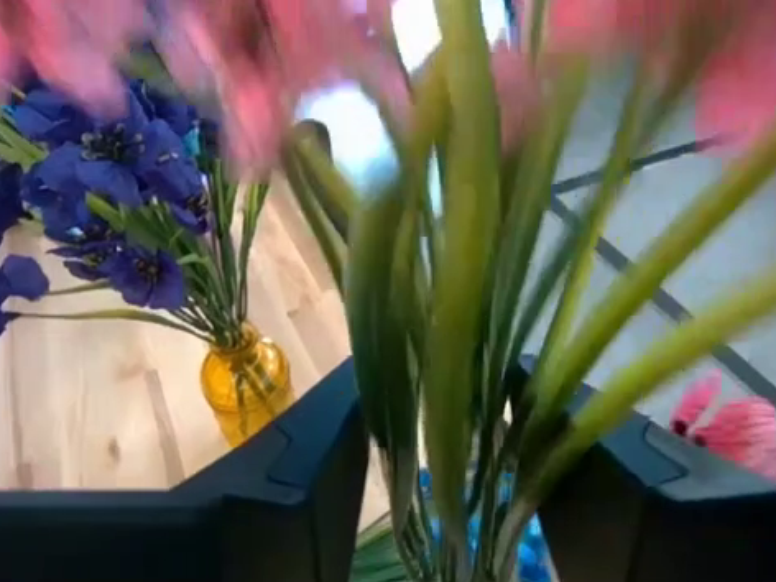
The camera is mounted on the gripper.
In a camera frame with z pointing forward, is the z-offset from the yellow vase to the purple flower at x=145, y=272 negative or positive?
negative
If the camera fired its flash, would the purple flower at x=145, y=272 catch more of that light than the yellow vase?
yes
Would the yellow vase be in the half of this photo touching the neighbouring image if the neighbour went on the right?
no
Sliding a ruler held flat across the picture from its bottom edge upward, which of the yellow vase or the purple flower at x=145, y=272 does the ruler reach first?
the yellow vase
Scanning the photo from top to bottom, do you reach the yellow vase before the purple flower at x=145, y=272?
no
